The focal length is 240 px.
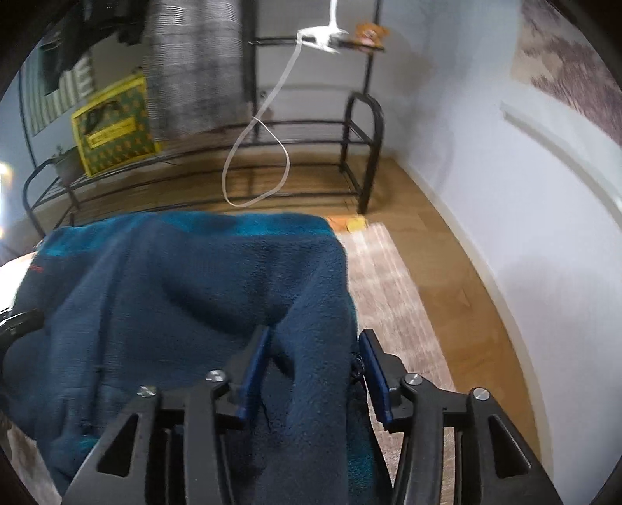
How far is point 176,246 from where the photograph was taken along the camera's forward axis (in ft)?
0.430

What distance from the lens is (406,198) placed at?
0.898 meters

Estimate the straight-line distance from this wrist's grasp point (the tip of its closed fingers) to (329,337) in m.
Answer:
0.033

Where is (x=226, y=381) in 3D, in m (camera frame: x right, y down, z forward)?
(-0.030, 0.038, 0.071)

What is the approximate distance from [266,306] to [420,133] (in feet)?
3.712

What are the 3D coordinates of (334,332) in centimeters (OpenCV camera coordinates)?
(0.9, 2.7, 10.0)

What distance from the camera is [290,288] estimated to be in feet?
0.420

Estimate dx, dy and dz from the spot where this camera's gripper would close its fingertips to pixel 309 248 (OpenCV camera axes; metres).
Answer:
(-0.004, -0.049, 0.014)

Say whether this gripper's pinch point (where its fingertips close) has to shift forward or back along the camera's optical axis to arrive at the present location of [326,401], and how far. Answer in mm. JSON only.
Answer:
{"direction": "back", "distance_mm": 52}

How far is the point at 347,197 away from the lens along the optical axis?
85.1 centimetres

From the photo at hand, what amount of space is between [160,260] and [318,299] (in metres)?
0.098

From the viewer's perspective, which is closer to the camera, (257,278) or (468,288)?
(257,278)

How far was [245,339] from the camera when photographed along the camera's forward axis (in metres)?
0.120

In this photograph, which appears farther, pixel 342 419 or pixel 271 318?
pixel 271 318

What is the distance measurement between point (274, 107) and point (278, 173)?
1.097 ft

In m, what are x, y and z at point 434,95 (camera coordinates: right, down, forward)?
(0.508, -0.730, 0.707)

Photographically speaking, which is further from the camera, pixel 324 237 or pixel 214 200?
pixel 214 200

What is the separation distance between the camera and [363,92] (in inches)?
23.25

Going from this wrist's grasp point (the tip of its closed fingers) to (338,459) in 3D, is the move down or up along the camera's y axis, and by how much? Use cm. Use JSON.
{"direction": "down", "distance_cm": 2.6}

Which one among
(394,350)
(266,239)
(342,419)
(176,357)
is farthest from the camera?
(394,350)

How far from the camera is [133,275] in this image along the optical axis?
0.116 m

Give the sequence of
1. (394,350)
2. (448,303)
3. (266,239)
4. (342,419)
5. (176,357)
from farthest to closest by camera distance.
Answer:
(448,303) > (394,350) > (266,239) > (176,357) > (342,419)

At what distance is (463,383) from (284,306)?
55.4cm

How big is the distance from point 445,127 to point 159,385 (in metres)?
1.054

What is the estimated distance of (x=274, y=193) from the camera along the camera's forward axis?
0.839 m

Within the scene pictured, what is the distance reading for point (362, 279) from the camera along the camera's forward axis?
0.222m

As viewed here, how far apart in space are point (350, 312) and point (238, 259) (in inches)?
2.74
